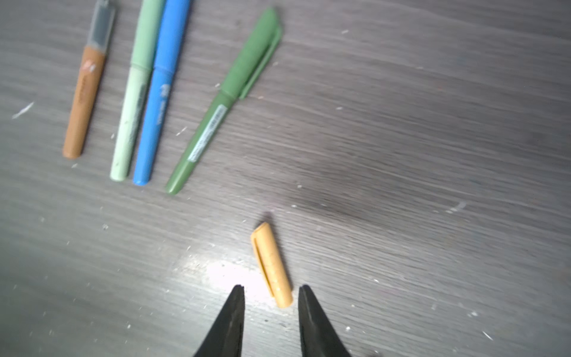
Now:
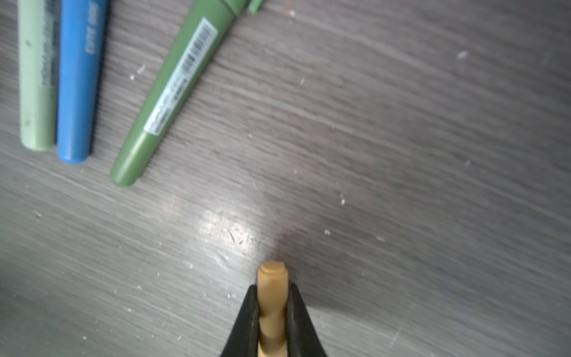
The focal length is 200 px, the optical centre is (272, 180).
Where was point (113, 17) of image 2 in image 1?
[170, 105]
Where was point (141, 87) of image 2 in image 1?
[184, 138]
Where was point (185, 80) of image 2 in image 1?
[210, 132]
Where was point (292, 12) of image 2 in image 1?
[261, 97]
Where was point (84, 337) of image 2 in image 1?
[128, 326]
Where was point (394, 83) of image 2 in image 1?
[313, 123]
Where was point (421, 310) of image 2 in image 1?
[355, 246]
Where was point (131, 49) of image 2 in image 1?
[178, 119]
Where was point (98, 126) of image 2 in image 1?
[156, 162]
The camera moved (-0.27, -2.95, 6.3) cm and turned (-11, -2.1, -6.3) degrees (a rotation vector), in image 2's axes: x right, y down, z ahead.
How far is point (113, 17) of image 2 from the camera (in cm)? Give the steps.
Same point in image 1: (170, 105)
Lens distortion: small, but non-square pixels can throw off triangulation
Depth ≈ 7.8 cm
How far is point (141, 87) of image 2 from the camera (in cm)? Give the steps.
Same point in image 1: (184, 138)
Lens distortion: small, but non-square pixels can throw off triangulation
Depth ≈ 8.4 cm
